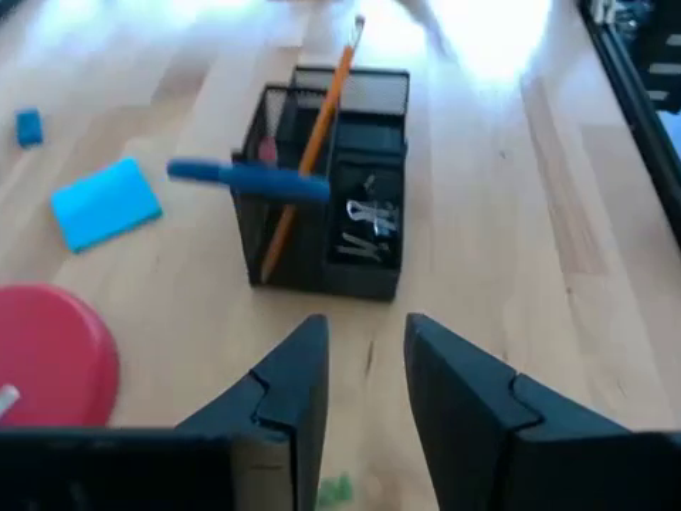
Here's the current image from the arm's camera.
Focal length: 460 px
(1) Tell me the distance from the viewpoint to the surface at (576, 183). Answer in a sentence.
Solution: The surface at (576, 183) has a depth from the camera of 41.2 cm.
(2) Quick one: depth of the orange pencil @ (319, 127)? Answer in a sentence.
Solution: The orange pencil @ (319, 127) appears at a camera distance of 29.4 cm.
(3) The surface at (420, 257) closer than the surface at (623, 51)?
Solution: Yes.
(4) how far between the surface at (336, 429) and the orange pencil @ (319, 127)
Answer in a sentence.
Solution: A string stretched from the surface at (336, 429) to the orange pencil @ (319, 127) would measure 18.9 cm.
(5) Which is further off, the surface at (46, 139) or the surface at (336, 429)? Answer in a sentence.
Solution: Of the surface at (46, 139) and the surface at (336, 429), the camera is farther from the surface at (46, 139).
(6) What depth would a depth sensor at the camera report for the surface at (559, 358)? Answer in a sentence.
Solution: The surface at (559, 358) lies at roughly 31.3 cm from the camera.
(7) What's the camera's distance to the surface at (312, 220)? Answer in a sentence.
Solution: The depth of the surface at (312, 220) is 31.9 cm.
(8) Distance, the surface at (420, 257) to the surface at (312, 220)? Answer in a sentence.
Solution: The distance separating the surface at (420, 257) and the surface at (312, 220) is roughly 9.4 cm.
